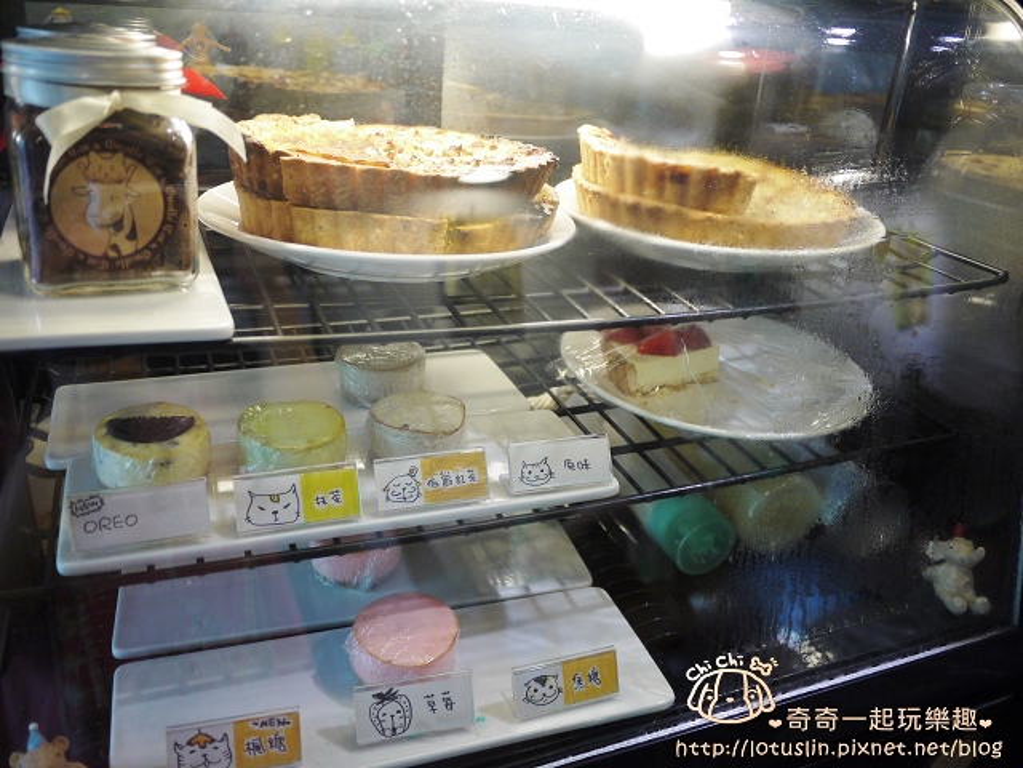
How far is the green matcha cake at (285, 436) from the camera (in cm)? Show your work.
Opposite edges: (238, 440), (346, 428)
Physical size ≈ 7.0 cm
Apparent size = √((346 - 238)² + (440 - 428)²) = 109 px
Focal length ≈ 830 px
Depth = focal length · physical size / apparent size = 830 · 7.0 / 109 = 53.3 cm
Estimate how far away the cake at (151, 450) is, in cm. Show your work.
Opposite edges: (91, 443), (210, 443)
Physical size ≈ 7.6 cm
Apparent size = 210 - 91 = 119 px
Depth = focal length · physical size / apparent size = 830 · 7.6 / 119 = 53.0 cm
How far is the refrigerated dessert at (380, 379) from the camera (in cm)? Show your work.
Opposite edges: (336, 374), (425, 374)
Physical size ≈ 6.9 cm
Apparent size = 425 - 336 = 89 px
Depth = focal length · physical size / apparent size = 830 · 6.9 / 89 = 64.3 cm
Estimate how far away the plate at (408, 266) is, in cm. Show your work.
Opposite edges: (196, 205), (571, 238)
Physical size ≈ 27.2 cm
Apparent size = √((571 - 196)² + (238 - 205)²) = 376 px
Depth = focal length · physical size / apparent size = 830 · 27.2 / 376 = 60.0 cm
